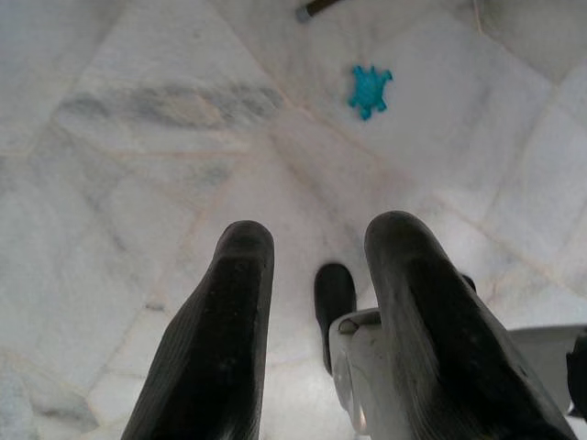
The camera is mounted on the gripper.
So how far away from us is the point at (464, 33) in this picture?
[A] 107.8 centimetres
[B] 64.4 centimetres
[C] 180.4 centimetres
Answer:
B
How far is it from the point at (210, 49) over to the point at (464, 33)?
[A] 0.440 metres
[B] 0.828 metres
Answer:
A
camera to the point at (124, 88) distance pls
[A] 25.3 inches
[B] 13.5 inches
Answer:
A
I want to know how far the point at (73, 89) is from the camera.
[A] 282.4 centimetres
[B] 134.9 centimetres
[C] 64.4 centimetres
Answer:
C
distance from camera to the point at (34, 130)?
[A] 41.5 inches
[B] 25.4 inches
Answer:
B
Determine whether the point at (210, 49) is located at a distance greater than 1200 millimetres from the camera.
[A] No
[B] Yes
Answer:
A
